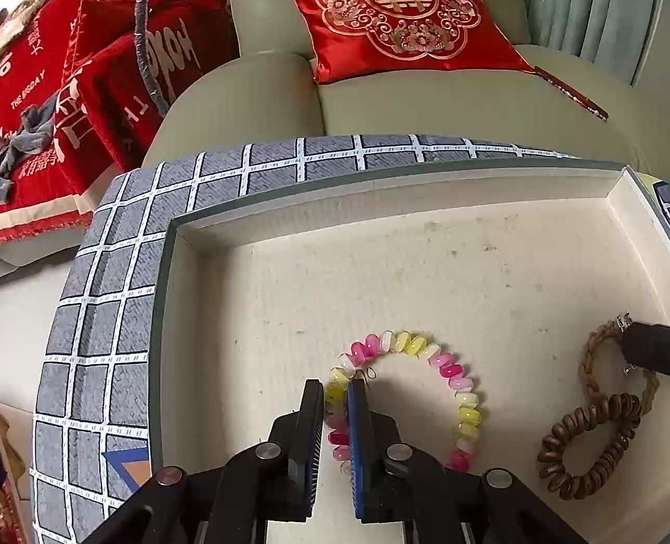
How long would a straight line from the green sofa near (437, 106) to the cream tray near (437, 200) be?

~31.6 cm

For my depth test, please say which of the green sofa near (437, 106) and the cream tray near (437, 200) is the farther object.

the green sofa

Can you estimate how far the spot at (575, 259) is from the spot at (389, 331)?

~12.1 cm

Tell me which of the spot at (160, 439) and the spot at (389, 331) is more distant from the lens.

the spot at (389, 331)

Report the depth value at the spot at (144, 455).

~12.2 cm

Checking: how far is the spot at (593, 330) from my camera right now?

~12.5 cm

